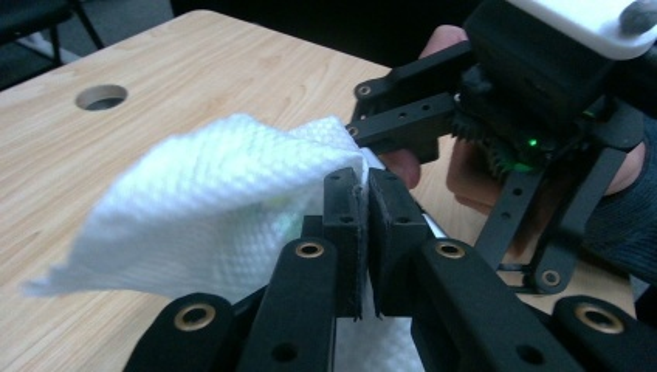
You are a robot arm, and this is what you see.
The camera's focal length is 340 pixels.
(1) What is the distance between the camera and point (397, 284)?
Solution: 0.077 m
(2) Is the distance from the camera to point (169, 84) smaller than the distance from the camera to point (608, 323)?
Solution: No
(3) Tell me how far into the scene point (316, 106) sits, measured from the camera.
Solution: 0.379 m
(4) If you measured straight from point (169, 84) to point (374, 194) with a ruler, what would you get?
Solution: 0.368 m
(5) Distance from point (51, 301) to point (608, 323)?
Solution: 0.276 m
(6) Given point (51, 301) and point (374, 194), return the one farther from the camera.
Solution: Point (51, 301)
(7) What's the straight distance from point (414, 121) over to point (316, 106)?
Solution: 0.249 m
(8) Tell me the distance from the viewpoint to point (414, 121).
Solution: 0.144 m
